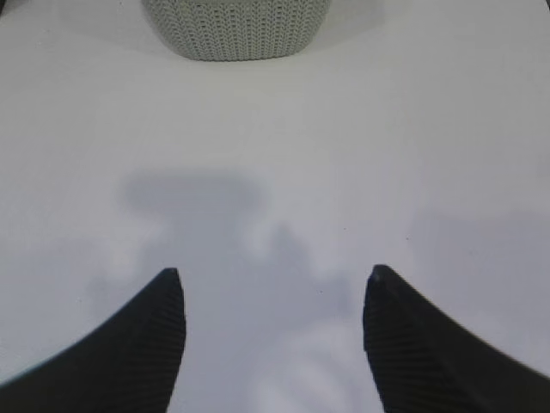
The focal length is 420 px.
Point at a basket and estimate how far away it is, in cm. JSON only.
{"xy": [220, 30], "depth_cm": 30.2}
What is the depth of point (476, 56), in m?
0.35
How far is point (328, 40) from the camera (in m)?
0.36
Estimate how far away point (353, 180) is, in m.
0.31
